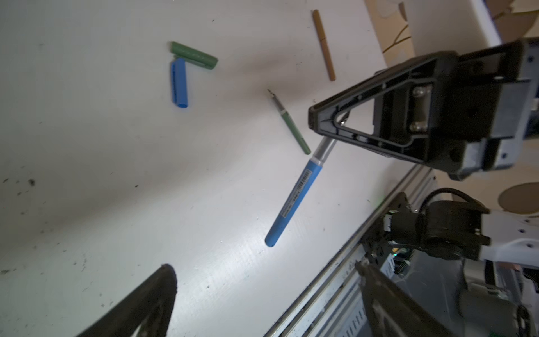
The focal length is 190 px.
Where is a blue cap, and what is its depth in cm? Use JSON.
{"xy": [178, 65], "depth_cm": 23.6}
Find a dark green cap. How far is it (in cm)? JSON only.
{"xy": [197, 57], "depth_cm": 25.0}
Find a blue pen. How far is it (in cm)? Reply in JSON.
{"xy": [319, 158], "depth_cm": 14.6}
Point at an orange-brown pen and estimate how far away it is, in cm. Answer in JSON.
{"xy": [317, 19], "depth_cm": 39.0}
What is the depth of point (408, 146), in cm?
13.3
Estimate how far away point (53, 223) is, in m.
0.172
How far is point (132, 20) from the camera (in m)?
0.226
